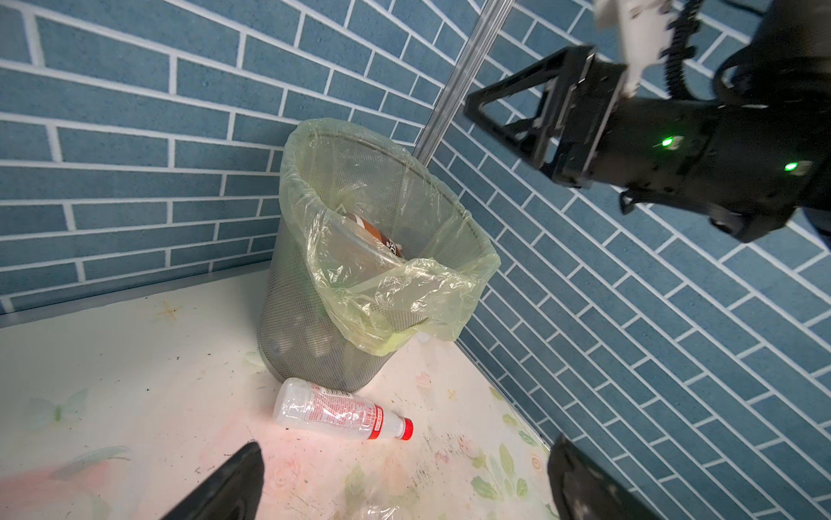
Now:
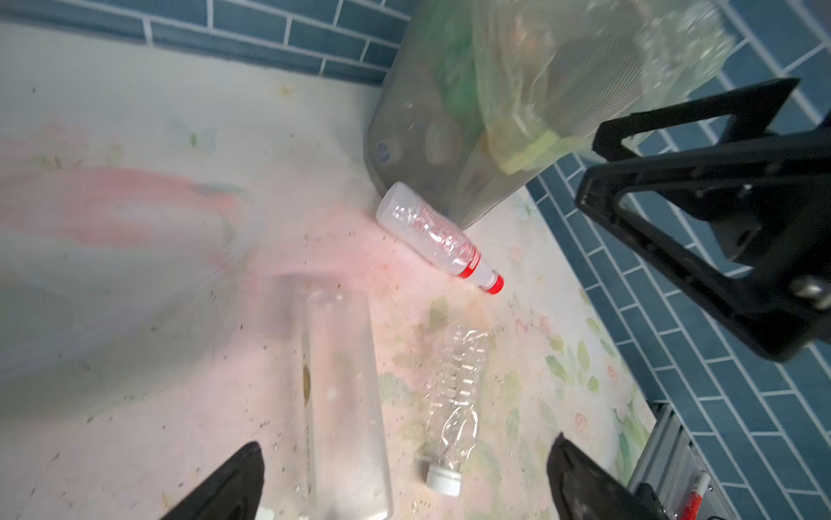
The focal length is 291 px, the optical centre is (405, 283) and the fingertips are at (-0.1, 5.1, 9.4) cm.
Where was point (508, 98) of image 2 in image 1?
[354, 326]
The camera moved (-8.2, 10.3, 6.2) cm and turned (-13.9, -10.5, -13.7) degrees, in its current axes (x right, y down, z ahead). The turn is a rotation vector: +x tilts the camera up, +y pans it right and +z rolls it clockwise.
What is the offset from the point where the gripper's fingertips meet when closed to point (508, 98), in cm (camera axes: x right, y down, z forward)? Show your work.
Match in image 1: (354, 326)
Lens distortion: small, but non-square pixels can throw off triangulation
Depth by eye ≈ 24.3 cm
Right of the camera ≈ 8.6 cm
Down from the camera ≈ -14.5 cm
Offset = (right, down, depth) − fingertips = (8.6, -14.5, 24.3) − (-0.1, 5.1, 9.4) = (8.7, -19.6, 14.9) cm
Is that point where the fingertips would close? no
